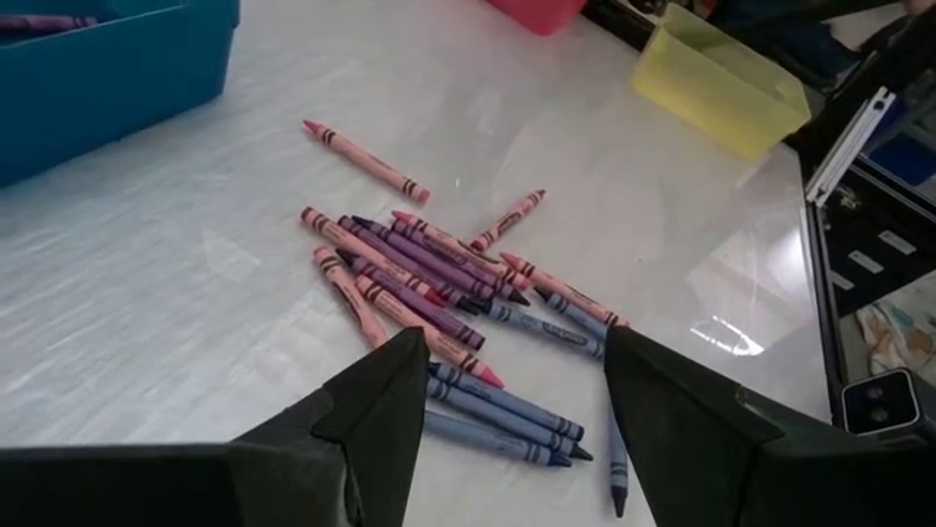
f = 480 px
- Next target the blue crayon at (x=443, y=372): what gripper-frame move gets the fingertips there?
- Looks like 24 millimeters to the left, 67 millimeters down and 97 millimeters forward.
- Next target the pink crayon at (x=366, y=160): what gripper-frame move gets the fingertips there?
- Looks like 78 millimeters to the left, 18 millimeters up and 210 millimeters forward.
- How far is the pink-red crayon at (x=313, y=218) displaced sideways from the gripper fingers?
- Approximately 97 millimeters to the left.
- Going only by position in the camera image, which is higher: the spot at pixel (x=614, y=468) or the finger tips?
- In the camera image, the finger tips appear higher than the spot at pixel (x=614, y=468).
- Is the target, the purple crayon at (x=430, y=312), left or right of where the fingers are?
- Left, as far as I can tell.
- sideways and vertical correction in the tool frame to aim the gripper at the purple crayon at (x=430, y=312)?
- To line the gripper up with the purple crayon at (x=430, y=312) in its own frame, it should move 32 millimeters to the left and 49 millimeters down.
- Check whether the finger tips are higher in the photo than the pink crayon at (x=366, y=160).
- No.
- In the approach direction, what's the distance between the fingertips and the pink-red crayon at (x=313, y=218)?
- Looks like 156 millimeters.
